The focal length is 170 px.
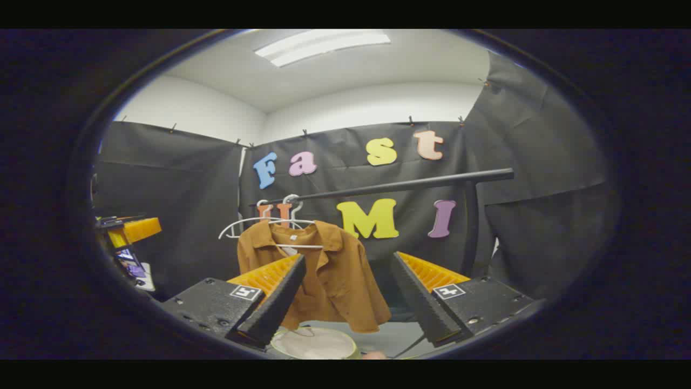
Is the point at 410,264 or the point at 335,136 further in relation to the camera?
the point at 335,136

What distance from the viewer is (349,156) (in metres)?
0.978

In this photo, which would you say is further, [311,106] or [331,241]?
[311,106]

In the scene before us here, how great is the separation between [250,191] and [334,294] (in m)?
0.963

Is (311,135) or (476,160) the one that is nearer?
(476,160)

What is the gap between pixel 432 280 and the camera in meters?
0.087

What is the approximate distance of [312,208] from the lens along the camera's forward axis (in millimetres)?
1045

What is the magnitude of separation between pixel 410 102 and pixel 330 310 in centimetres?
167.7

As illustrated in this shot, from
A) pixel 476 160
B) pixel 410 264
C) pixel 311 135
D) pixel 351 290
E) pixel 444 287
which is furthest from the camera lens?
pixel 311 135

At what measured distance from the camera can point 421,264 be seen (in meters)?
0.114

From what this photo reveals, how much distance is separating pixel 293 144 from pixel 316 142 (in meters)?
0.172

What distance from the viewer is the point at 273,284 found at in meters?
0.089

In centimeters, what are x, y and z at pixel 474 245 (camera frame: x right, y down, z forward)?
(82.5, 27.7, 75.6)

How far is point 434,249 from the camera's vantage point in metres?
0.853

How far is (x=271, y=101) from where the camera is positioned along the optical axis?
1341 mm

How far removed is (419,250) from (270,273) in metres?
0.949

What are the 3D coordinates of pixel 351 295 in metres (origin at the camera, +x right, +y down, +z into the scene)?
(0.017, 0.324, 0.456)

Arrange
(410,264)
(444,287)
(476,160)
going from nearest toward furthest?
(444,287) < (410,264) < (476,160)

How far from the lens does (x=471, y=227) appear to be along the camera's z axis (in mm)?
773

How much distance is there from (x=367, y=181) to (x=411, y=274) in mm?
872

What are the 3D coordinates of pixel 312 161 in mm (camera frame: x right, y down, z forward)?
(-216, -338, 1017)

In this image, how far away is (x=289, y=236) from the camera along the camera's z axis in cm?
46.1

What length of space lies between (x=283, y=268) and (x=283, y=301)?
0.038 metres
